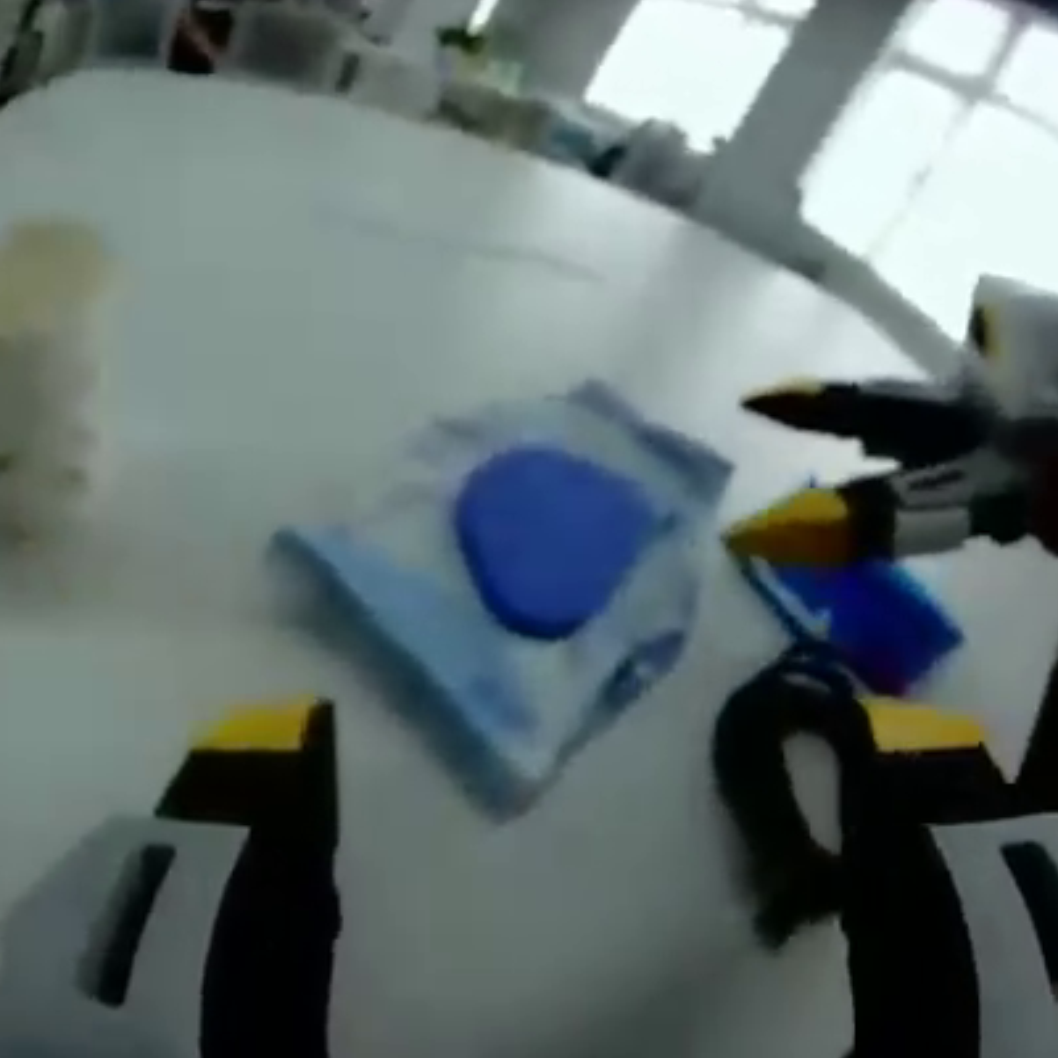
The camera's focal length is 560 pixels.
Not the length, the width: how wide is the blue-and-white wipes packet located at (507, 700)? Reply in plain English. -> The physical width of the blue-and-white wipes packet located at (507, 700) comes out to 13.4cm.
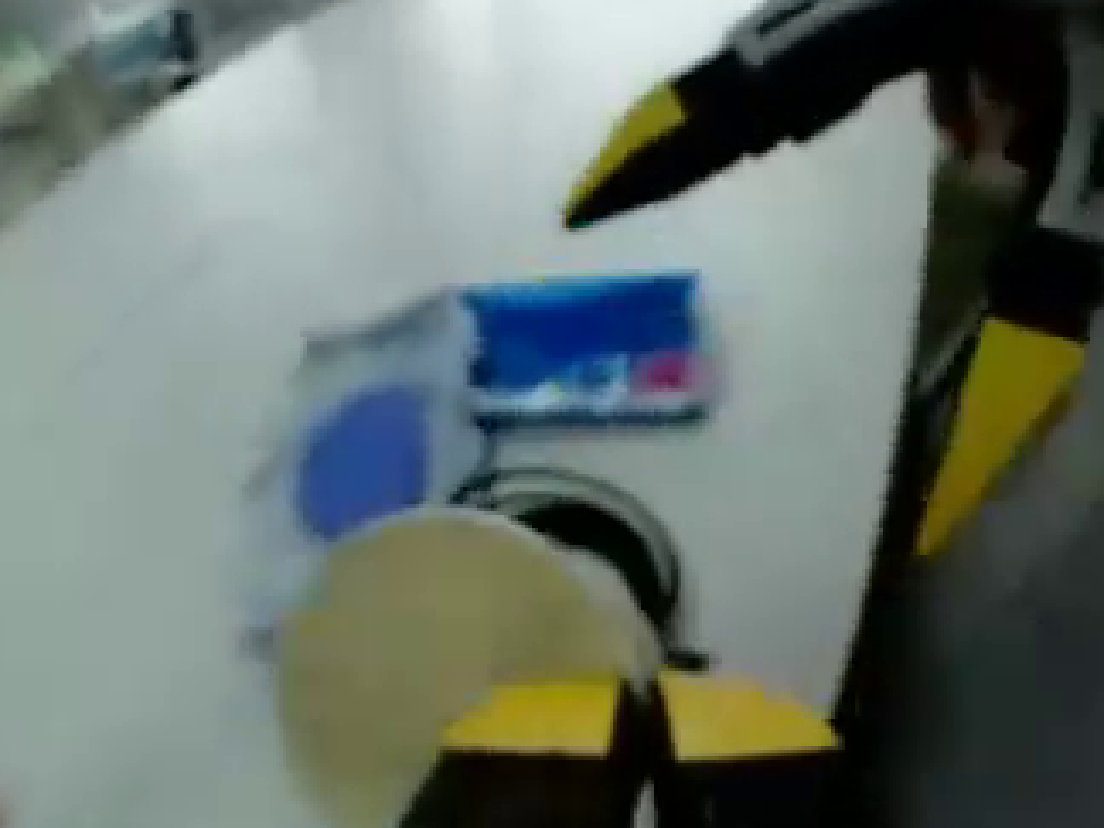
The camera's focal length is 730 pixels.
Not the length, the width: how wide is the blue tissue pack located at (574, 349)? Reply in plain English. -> The physical width of the blue tissue pack located at (574, 349) comes out to 7.5cm.
